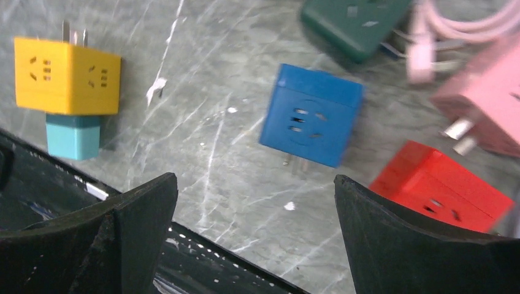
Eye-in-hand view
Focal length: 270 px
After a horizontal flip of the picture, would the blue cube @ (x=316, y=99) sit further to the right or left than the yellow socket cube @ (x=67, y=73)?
left
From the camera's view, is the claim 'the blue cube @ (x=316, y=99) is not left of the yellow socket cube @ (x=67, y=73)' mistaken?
no
